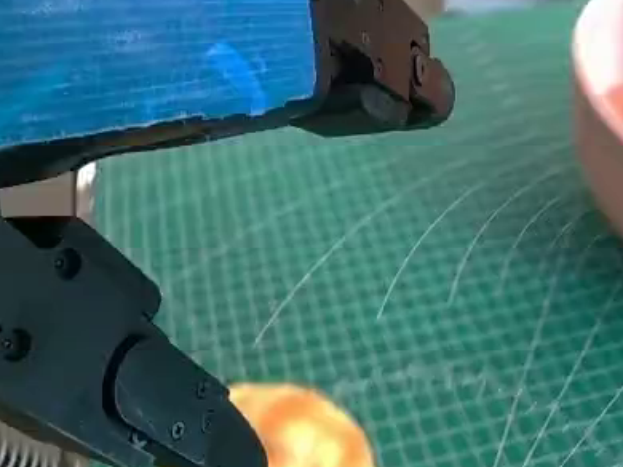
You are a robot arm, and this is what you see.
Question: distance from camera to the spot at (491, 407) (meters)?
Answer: 0.262

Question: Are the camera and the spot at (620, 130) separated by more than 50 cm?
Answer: no

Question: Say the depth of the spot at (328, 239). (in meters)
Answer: 0.320

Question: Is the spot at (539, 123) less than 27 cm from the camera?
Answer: no

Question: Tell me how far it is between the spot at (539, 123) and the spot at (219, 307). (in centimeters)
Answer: 21.6

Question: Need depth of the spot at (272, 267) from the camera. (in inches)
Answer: 12.2

